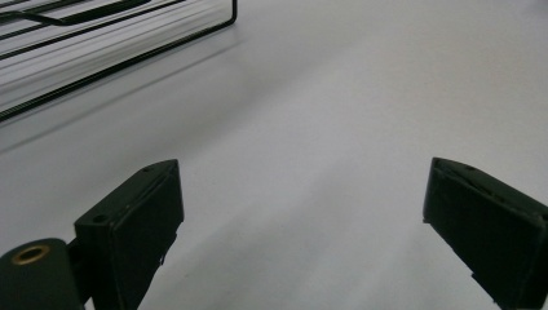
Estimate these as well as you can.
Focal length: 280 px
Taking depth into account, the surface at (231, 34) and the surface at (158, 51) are 6.0 cm apart.
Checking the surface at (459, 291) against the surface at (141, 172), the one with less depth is the surface at (141, 172).
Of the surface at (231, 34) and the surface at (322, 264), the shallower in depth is the surface at (322, 264).
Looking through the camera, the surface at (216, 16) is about 24.3 cm away.
